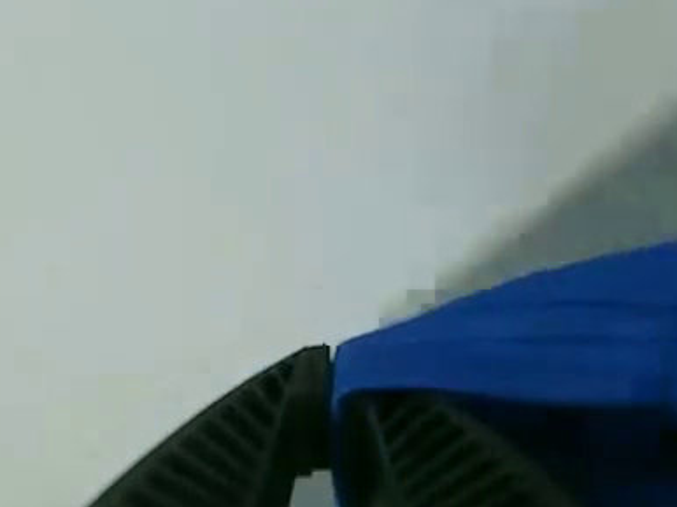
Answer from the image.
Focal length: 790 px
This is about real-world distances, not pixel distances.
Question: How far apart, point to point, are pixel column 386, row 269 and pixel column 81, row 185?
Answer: 21.0 centimetres

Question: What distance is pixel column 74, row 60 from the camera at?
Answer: 40.7 centimetres

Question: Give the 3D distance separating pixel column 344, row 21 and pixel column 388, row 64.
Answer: 3.9 centimetres

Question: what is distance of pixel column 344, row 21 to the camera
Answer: 43.6 centimetres

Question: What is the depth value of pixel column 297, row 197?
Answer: 49.9 centimetres

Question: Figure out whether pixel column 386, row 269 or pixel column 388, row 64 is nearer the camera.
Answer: Pixel column 388, row 64

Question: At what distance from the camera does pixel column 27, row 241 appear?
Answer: 46.3 centimetres

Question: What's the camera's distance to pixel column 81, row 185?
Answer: 45.1 centimetres

